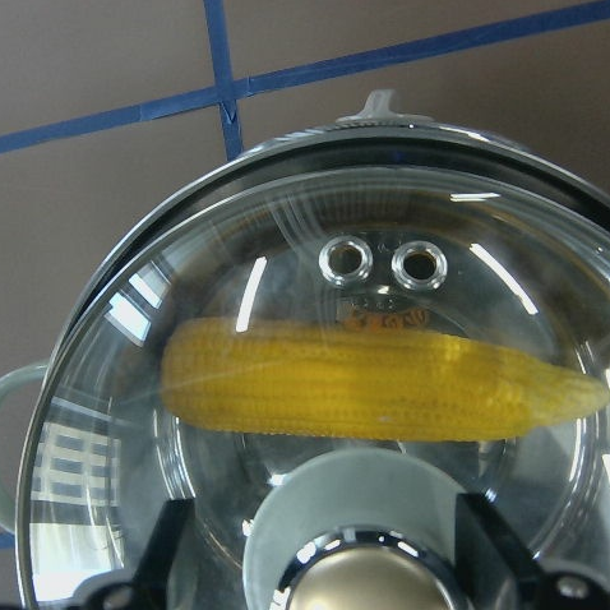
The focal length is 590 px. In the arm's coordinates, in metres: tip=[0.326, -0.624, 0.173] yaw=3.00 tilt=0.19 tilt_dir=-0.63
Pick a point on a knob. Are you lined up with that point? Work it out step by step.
Knob: pixel (364, 583)
Spot straight below the gripper: (322, 521)
Offset right in the image ≈ 0.012 m
Offset up in the image ≈ -0.005 m
Image right, in the arm's axes = (cos(yaw), sin(yaw)) = (cos(3.00), sin(3.00)) = (-0.990, 0.141)
Image up, in the arm's axes = (-sin(yaw), cos(yaw)) = (-0.141, -0.990)
Move = offset right × image right + offset up × image up = 0.012 × (-0.990, 0.141) + (-0.005) × (-0.141, -0.990) = (-0.011, 0.007) m
New position = tip + move = (0.326, -0.624) + (-0.011, 0.007) = (0.315, -0.617) m
Distance to move = √((-0.011)² + 0.007²) = 0.013 m
Lined up (within 0.02 m)? 0.013 < 0.02, so yes
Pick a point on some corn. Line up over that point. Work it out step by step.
Corn: pixel (378, 380)
Spot straight below the gripper: (322, 521)
Offset right in the image ≈ 0.015 m
Offset up in the image ≈ 0.028 m
Image right, in the arm's axes = (cos(yaw), sin(yaw)) = (cos(3.00), sin(3.00)) = (-0.990, 0.141)
Image up, in the arm's axes = (-sin(yaw), cos(yaw)) = (-0.141, -0.990)
Move = offset right × image right + offset up × image up = 0.015 × (-0.990, 0.141) + 0.028 × (-0.141, -0.990) = (-0.019, -0.026) m
New position = tip + move = (0.326, -0.624) + (-0.019, -0.026) = (0.307, -0.650) m
Distance to move = √((-0.019)² + (-0.026)²) = 0.032 m
Lined up to begin with (within 0.02 m)? 0.032 ≥ 0.02, so no
